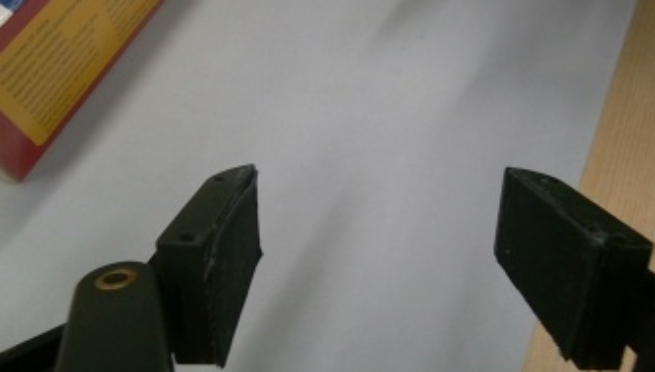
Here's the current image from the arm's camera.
- depth at pixel (56,154): 0.17 m
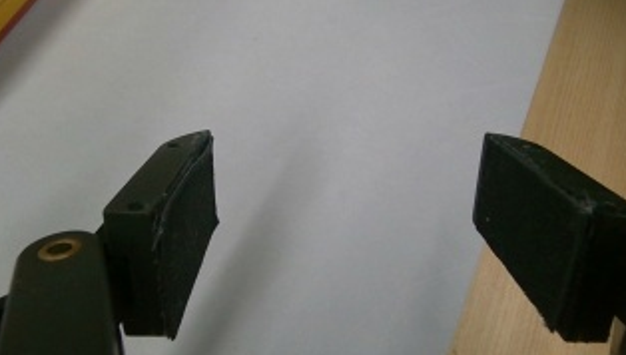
- depth at pixel (337,70): 0.18 m
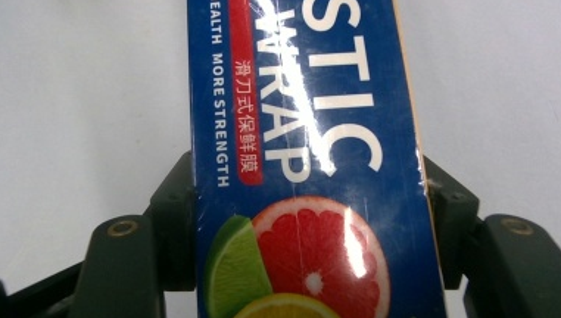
- depth at pixel (8,158): 0.16 m
